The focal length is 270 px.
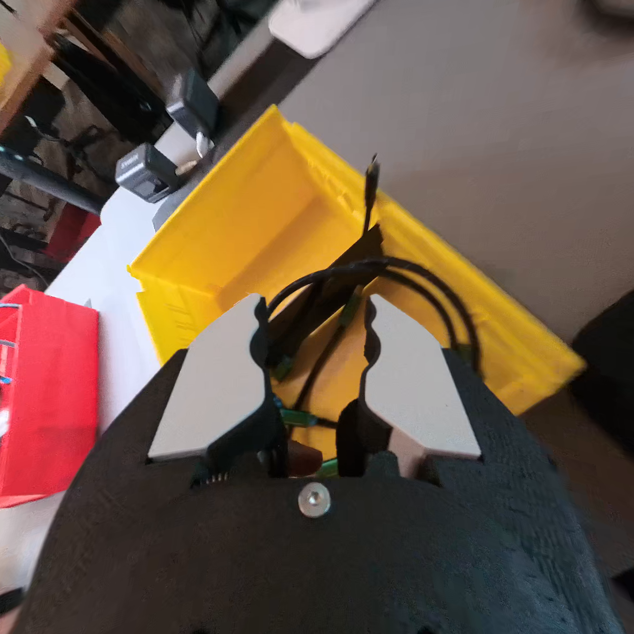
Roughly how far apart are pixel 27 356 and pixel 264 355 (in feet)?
1.548

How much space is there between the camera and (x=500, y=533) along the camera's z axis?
0.148ft

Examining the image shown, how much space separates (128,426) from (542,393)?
20.0cm

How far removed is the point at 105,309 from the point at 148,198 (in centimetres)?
20.7

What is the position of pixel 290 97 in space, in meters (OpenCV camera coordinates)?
(-0.038, -0.313, 0.380)

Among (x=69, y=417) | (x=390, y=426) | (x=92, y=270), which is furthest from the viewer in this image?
(x=92, y=270)

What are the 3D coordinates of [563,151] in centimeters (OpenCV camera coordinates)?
(20.9, -14.0, 22.5)

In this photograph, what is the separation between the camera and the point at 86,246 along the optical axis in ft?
1.797

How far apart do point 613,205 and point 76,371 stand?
2.201ft

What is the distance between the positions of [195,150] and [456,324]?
0.483 m

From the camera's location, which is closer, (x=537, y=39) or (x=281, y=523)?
(x=281, y=523)

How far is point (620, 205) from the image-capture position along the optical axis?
0.660ft

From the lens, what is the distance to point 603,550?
16.8cm

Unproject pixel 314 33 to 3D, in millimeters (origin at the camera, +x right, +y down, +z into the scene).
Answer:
(-4, -410, 384)

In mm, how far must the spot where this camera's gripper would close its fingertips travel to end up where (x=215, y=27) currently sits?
2354

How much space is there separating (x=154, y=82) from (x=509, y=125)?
8.878 ft

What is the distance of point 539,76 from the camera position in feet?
0.810

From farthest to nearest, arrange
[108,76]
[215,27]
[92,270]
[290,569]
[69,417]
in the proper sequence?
[215,27] → [108,76] → [92,270] → [69,417] → [290,569]

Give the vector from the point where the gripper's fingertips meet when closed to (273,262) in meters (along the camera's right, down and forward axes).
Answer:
(-0.052, -0.056, 0.178)

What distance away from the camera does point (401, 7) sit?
0.334 meters

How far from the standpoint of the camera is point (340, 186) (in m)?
0.213

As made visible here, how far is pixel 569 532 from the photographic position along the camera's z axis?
48 mm

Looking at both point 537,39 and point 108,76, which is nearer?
point 537,39

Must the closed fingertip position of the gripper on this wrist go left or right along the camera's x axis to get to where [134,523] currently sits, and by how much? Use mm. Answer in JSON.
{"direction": "left", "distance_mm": 33}

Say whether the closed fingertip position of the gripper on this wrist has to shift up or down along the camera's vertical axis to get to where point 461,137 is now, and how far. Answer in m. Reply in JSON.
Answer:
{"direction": "up", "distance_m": 0.169}

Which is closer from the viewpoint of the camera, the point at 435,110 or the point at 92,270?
the point at 435,110

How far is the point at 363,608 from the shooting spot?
0.124 ft
